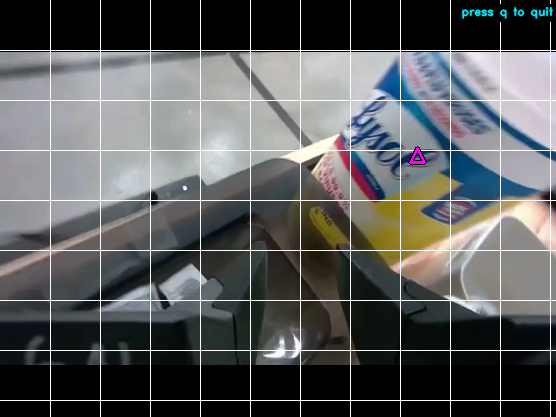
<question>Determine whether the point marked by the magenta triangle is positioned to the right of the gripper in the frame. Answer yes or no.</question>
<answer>yes</answer>
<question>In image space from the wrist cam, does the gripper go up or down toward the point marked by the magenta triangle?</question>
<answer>up</answer>
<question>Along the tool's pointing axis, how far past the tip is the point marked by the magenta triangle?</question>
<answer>4.2 centimeters</answer>
